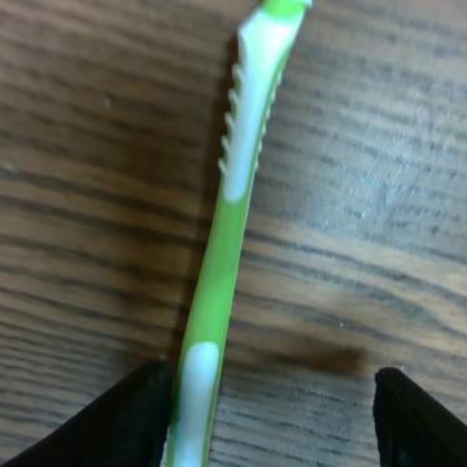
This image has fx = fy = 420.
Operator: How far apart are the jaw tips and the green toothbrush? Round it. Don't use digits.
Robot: eight centimetres
